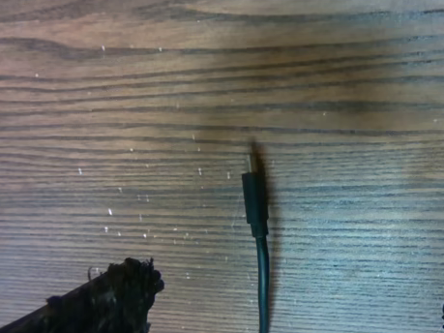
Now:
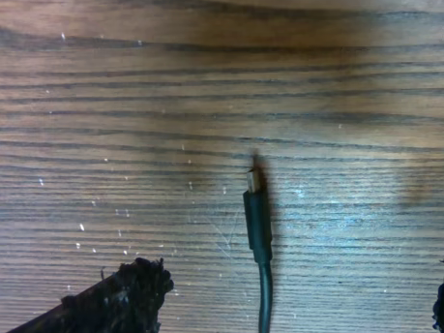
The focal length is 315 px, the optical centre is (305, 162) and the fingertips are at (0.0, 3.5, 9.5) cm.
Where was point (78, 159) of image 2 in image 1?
[110, 149]
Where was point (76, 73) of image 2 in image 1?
[111, 76]
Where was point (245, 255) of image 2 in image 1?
[247, 238]
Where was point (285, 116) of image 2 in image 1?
[278, 106]
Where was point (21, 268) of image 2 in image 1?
[60, 251]
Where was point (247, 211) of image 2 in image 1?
[245, 190]
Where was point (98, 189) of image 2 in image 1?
[124, 176]
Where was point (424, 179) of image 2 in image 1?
[404, 161]
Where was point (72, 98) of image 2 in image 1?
[107, 97]
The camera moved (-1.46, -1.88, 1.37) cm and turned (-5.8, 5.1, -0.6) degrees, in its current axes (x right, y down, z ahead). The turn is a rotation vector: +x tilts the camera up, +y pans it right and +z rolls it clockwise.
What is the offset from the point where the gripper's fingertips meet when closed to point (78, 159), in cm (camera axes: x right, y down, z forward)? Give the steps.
In image 1: (110, 149)
Lens distortion: small
Without the rotation = (110, 149) rotated by (5.8, -5.1, 0.6) degrees = (67, 113)
Disparity in y = 113 - 159 = -46 px
Pixels from centre = 113 - 162 = -49 px
Depth = (focal length * move down - pixels from centre * move ahead) / disparity = (315 * (-1.88) - (-49) * 1.37) / (-46) = (-592.2 - (-67.13)) / (-46) = -525.07 / (-46) = 11.4 cm
Right of the camera = (x - centre x) * depth / focal length = (78 - 305) * 11.4 / 315 = -8.2 cm
Down from the camera = (y - centre y) * depth / focal length = (159 - 162) * 11.4 / 315 = -0.1 cm
From the fingertips = (right, down, depth) - fingertips = (-8.2, -0.1, 11.4) - (0.0, 3.5, 9.5) = (-8.2, -3.6, 1.9) cm
Is that point where the fingertips would close? no
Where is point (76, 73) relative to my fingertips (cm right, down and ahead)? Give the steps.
In image 1: (111, 76)
Lens distortion: small
Without the rotation = (111, 76) rotated by (5.8, -5.1, 0.6) degrees = (63, 31)
Disparity in y = 31 - 73 = -42 px
Pixels from centre = 31 - 162 = -131 px
Depth = (focal length * move down - pixels from centre * move ahead) / disparity = (315 * (-1.88) - (-131) * 1.37) / (-42) = (-592.2 - (-179.47)) / (-42) = -412.73 / (-42) = 9.8 cm
Right of the camera = (x - centre x) * depth / focal length = (76 - 305) * 9.8 / 315 = -7.1 cm
Down from the camera = (y - centre y) * depth / focal length = (73 - 162) * 9.8 / 315 = -2.8 cm
From the fingertips = (right, down, depth) - fingertips = (-7.1, -2.8, 9.8) - (0.0, 3.5, 9.5) = (-7.1, -6.3, 0.3) cm
Is that point where the fingertips would close? no
